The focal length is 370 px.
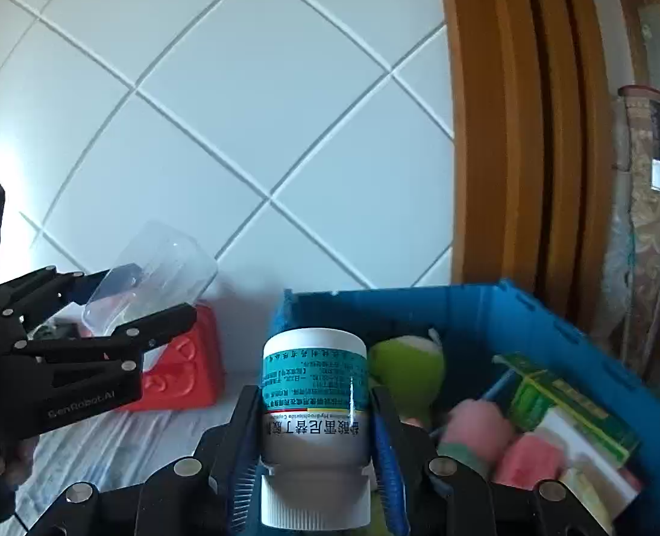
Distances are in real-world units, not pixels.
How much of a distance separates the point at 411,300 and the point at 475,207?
324 mm

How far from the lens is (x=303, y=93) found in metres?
0.774

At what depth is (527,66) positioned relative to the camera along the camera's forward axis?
681 mm

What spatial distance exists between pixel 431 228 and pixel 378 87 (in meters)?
0.361

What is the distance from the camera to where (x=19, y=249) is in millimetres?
718

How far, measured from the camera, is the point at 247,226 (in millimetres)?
835

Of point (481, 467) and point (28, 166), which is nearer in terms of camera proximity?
point (481, 467)

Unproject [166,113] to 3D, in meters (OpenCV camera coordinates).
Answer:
(-0.360, -0.354, 0.728)

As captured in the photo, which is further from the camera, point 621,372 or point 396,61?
point 396,61

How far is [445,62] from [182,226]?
29.05 inches

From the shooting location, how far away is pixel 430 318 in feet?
2.054

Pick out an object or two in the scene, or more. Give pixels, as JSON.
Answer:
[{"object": "white medicine bottle", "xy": [313, 418]}]

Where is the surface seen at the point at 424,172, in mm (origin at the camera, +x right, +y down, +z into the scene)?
(225, -229, 847)

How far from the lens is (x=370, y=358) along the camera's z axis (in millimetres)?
565

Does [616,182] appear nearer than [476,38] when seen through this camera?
No

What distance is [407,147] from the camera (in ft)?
2.715

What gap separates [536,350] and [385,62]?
0.687 metres

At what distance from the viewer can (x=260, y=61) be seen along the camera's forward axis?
0.738 meters
